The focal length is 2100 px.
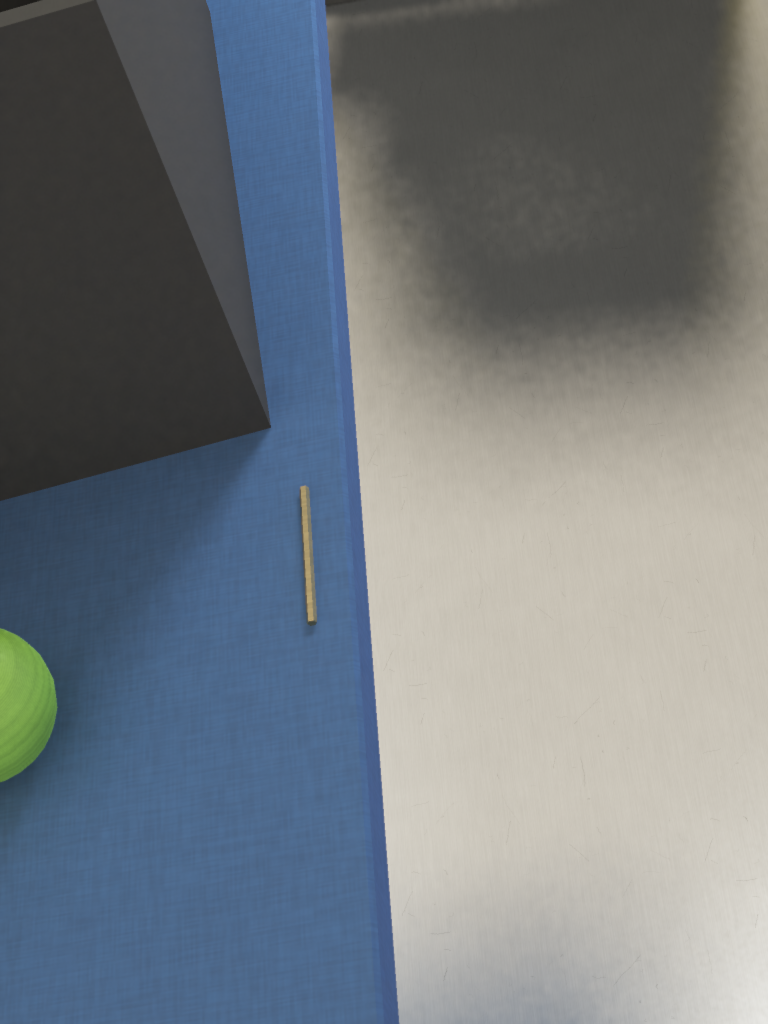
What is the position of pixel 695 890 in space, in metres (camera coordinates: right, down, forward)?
(0.254, 0.308, 1.712)

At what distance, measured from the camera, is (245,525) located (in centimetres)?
84.2

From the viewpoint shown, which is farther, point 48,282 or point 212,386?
point 212,386

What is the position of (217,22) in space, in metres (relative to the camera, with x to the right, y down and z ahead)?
(-0.085, -0.249, 1.066)

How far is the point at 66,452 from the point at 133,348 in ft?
0.209

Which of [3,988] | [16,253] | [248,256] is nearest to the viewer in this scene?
[3,988]

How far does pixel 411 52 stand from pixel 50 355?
1754 millimetres

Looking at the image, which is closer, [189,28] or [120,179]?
[120,179]

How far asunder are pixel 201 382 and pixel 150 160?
11.5cm

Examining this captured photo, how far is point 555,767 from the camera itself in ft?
5.965

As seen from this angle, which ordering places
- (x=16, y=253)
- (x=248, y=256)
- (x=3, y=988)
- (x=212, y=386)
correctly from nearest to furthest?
(x=3, y=988), (x=16, y=253), (x=212, y=386), (x=248, y=256)

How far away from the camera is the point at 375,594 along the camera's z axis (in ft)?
6.520

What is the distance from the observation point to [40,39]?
2.359 feet

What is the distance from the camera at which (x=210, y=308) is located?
0.821 meters

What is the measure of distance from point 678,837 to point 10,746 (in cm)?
107.5

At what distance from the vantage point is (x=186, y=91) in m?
0.890

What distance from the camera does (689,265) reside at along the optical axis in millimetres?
2169

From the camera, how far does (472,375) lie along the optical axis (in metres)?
2.141

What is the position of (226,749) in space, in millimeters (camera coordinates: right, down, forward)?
(-58, 87, 774)

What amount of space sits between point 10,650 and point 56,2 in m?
0.231

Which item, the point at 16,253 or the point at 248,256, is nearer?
the point at 16,253

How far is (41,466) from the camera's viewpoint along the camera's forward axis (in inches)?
34.33

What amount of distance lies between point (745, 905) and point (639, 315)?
2.246 feet
